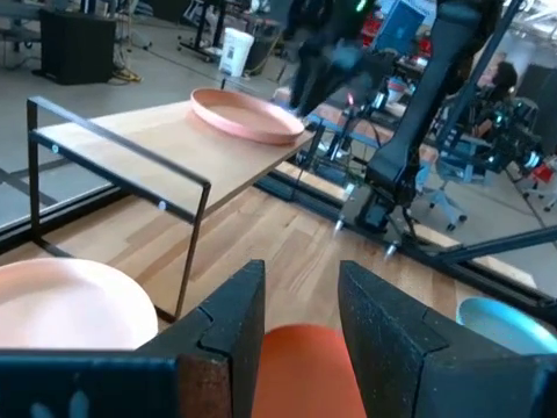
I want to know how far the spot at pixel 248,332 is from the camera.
That's 71 millimeters.
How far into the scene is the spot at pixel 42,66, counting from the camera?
I'd say 3381 millimeters.
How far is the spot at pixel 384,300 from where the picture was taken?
Estimated at 79 millimeters.
